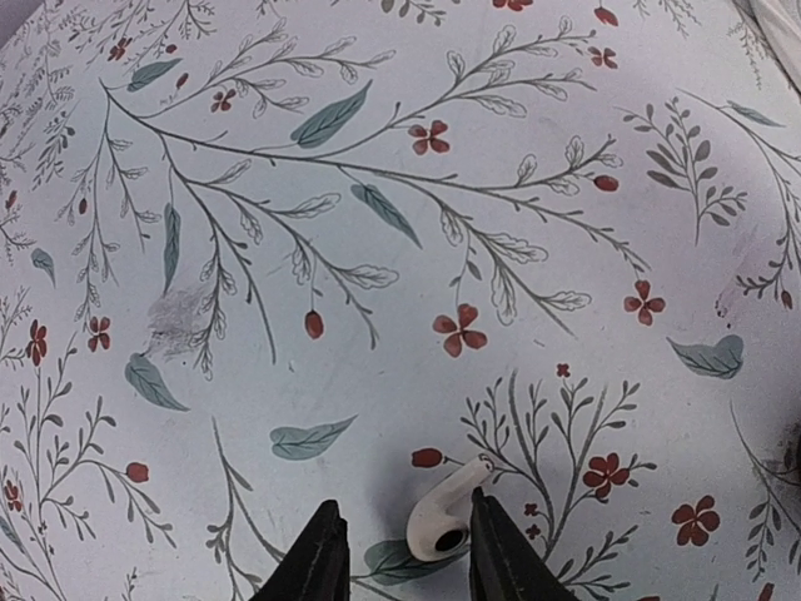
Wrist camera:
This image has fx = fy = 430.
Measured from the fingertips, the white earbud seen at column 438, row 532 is 13 mm away.
